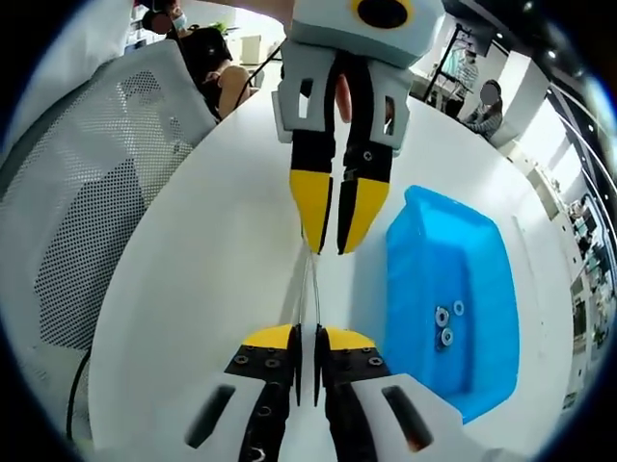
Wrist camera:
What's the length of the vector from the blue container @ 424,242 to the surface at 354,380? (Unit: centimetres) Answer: 8.8 centimetres
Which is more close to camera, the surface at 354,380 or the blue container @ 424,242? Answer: The surface at 354,380
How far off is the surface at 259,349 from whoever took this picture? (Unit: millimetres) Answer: 79 millimetres
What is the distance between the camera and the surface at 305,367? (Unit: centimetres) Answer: 11.0 centimetres
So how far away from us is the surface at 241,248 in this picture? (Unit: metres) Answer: 0.145 metres
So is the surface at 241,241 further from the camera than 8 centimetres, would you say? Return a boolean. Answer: True
